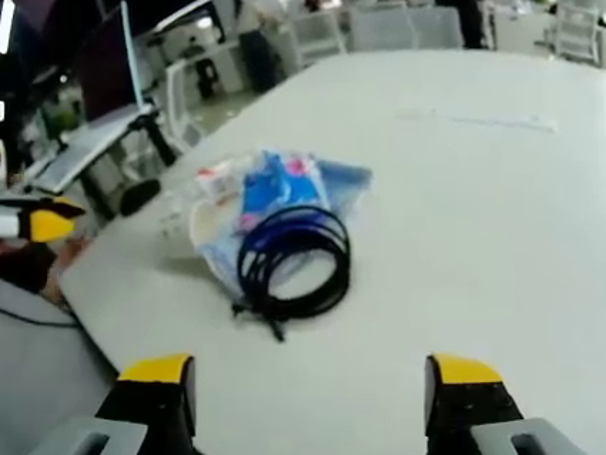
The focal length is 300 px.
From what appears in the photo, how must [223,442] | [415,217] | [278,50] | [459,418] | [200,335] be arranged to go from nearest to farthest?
[459,418] → [223,442] → [200,335] → [415,217] → [278,50]

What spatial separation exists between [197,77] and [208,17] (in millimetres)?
956

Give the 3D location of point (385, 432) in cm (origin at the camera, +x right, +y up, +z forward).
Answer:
(5.7, -14.1, 16.7)

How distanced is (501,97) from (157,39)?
16.225ft

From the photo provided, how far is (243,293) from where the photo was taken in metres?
0.278

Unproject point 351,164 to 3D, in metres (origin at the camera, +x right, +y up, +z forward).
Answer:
(0.069, 0.089, 0.421)

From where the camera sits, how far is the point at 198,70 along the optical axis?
387.2 centimetres

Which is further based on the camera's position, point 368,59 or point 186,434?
point 368,59

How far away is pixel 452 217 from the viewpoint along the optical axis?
0.294 metres

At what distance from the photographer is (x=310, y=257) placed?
31.1 cm

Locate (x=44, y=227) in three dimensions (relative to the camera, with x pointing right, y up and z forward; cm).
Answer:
(-25.3, -0.1, 21.6)

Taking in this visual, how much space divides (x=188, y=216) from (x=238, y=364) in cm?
17.0

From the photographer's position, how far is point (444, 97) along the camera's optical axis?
0.519 meters

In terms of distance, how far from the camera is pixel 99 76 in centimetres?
52.3

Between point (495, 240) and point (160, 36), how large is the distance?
16.785 feet

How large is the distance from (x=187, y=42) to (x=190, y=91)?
81.3 centimetres

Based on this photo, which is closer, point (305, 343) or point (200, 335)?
point (305, 343)

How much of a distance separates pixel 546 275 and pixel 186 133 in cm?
159.8

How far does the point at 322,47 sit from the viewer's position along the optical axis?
253.6cm

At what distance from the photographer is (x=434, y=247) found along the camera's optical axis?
274 millimetres

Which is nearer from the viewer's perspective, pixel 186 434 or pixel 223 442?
pixel 186 434

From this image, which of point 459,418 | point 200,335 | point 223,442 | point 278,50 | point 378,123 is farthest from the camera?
point 278,50

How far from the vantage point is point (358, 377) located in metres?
0.205
